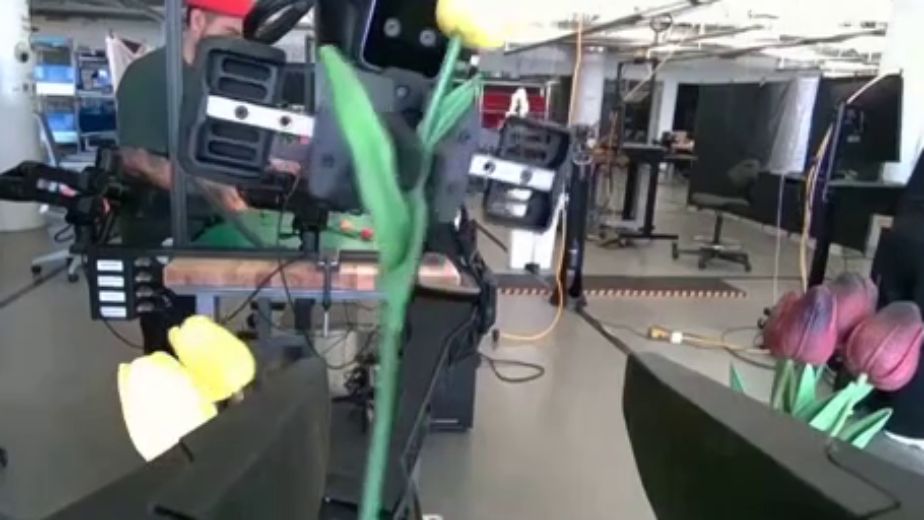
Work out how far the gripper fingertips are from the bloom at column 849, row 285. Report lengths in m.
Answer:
0.365m
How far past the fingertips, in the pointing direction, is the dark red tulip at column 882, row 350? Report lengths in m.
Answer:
0.218m
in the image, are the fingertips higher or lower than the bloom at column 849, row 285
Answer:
lower
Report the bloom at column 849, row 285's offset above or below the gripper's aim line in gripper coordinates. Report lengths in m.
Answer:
0.082m down
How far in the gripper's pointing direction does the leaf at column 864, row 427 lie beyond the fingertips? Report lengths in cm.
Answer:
21.5cm
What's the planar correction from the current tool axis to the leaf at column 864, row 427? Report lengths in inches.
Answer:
9.6in to the right, then 5.9in down
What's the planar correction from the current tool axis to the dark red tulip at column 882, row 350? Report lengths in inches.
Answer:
9.6in to the right, then 4.1in down
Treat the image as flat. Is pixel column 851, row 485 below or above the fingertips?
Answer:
below
